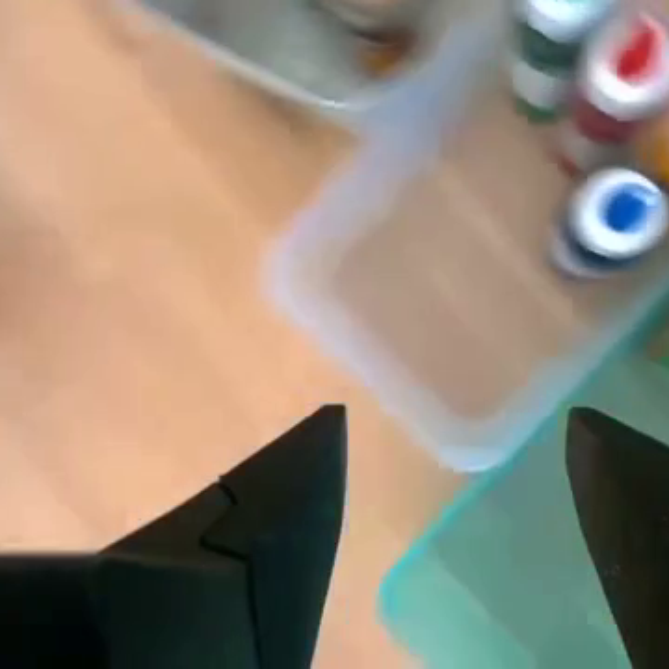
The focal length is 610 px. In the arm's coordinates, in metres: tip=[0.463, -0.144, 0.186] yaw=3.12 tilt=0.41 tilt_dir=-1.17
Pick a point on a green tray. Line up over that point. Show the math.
Green tray: at (539, 558)
Spot straight below the gripper: (495, 373)
Offset right in the image ≈ 0.022 m
Offset up in the image ≈ -0.092 m
Image right, in the arm's axes = (cos(yaw), sin(yaw)) = (cos(3.12), sin(3.12)) = (-1.000, 0.022)
Image up, in the arm's axes = (-sin(yaw), cos(yaw)) = (-0.022, -1.000)
Move = offset right · image right + offset up · image up = 0.022 · (-1.000, 0.022) + (-0.092) · (-0.022, -1.000) = (-0.020, 0.092) m
New position = tip + move = (0.463, -0.144) + (-0.020, 0.092) = (0.443, -0.052) m
Length of the move = √((-0.020)² + 0.092²) = 0.094 m
Already lined up (within 0.02 m)? 0.094 ≥ 0.02, so no
